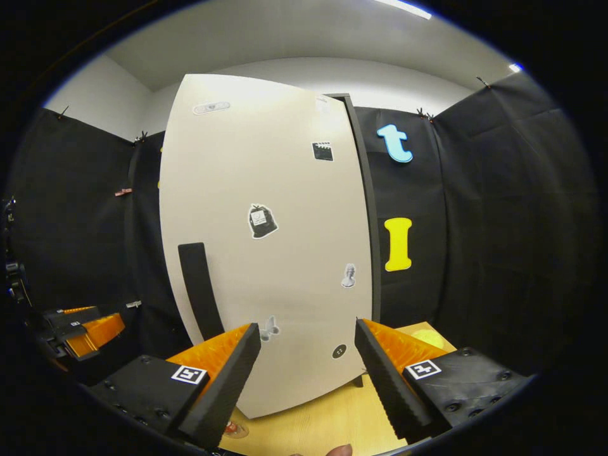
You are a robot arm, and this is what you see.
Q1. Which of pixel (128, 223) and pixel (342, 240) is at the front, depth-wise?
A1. pixel (342, 240)

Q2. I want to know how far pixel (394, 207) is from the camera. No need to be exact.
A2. 90 cm

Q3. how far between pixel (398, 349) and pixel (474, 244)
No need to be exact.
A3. 96 cm

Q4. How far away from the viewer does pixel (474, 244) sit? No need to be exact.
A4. 70 cm

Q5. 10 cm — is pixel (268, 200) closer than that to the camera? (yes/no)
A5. no

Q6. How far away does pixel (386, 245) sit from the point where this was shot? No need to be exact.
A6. 91 cm

